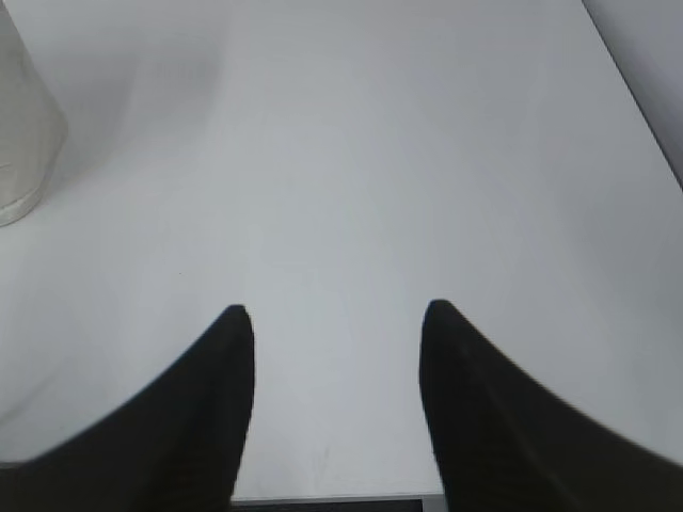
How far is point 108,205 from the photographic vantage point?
43.7 centimetres

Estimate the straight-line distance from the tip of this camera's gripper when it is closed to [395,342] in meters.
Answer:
0.25

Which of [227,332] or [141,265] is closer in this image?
[227,332]

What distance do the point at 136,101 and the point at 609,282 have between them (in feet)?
1.47

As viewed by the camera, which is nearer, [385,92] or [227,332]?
[227,332]

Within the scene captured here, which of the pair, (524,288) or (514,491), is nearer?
(514,491)

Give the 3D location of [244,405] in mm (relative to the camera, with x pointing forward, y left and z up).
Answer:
(110, 21, -35)

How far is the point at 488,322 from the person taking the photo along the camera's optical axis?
0.37 meters

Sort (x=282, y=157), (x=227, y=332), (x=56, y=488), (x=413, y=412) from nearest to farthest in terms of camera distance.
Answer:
(x=56, y=488) < (x=227, y=332) < (x=413, y=412) < (x=282, y=157)

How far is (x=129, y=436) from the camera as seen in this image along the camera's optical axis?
7.1 centimetres

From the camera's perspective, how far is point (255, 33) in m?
0.57

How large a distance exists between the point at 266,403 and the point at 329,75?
13.15 inches

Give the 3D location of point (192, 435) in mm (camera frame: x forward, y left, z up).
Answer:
(75, 22, -29)

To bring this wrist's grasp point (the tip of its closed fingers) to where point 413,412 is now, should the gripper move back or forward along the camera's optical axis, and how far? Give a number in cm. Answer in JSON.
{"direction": "forward", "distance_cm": 21.4}

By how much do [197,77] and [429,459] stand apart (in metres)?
0.41

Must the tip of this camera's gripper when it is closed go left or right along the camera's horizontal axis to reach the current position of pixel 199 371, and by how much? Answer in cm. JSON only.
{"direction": "left", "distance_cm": 2.3}

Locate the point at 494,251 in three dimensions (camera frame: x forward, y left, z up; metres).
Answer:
(0.403, -0.116, -0.011)

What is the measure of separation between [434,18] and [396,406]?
433mm

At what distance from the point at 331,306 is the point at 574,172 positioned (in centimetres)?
24.2

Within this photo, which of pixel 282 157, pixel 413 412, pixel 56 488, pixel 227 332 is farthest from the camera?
pixel 282 157

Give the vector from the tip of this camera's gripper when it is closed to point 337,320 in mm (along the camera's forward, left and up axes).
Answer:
(252, 3, -34)

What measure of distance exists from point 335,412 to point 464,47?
401mm

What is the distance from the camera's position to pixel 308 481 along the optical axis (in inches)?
12.28

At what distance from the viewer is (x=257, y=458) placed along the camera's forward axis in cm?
32.1

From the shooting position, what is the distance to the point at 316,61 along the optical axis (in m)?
0.54

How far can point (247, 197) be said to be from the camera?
1.440 ft

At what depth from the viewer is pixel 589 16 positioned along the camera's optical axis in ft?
1.92
